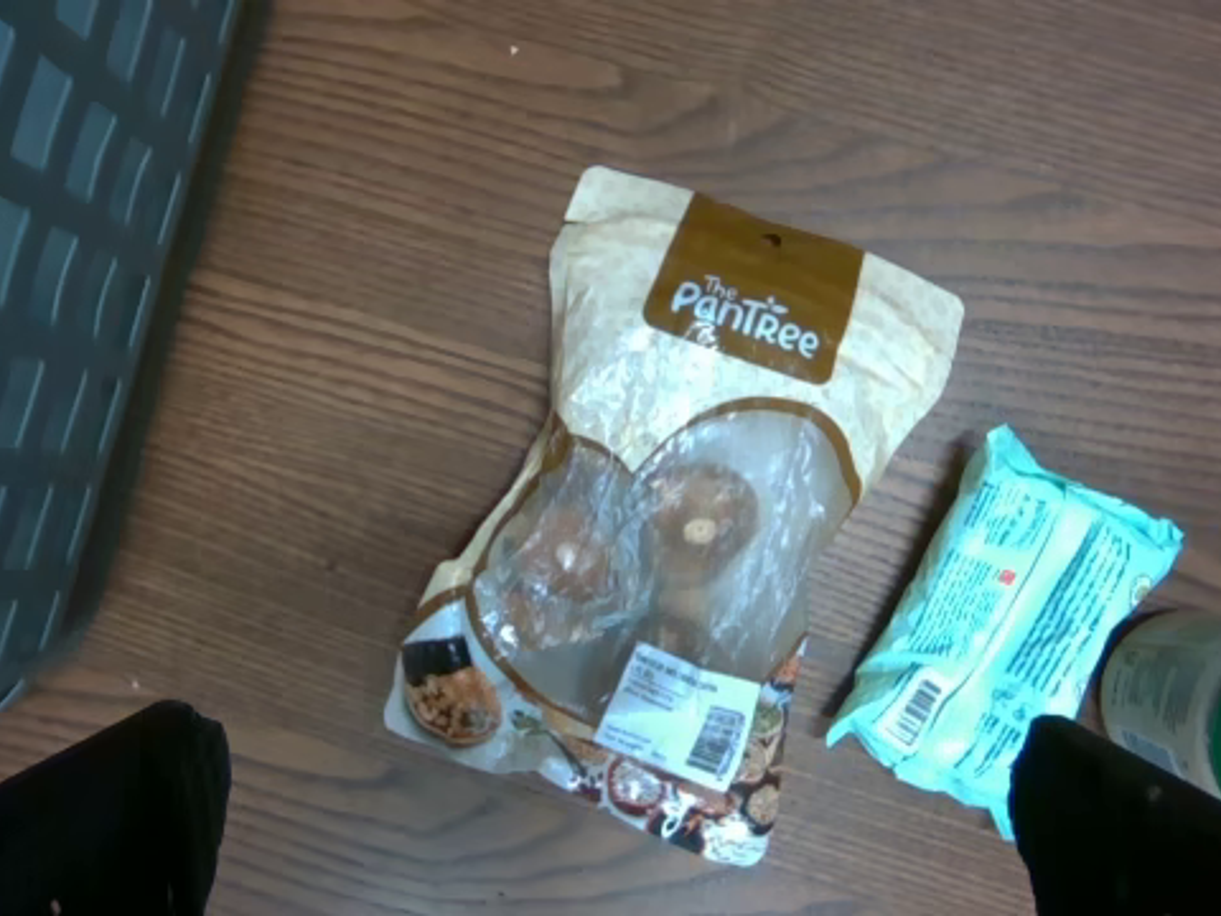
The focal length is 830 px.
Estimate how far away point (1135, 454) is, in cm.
31.3
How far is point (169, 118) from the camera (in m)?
0.26
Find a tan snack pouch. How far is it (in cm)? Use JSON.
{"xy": [751, 344], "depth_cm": 28.6}
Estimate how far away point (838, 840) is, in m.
0.31
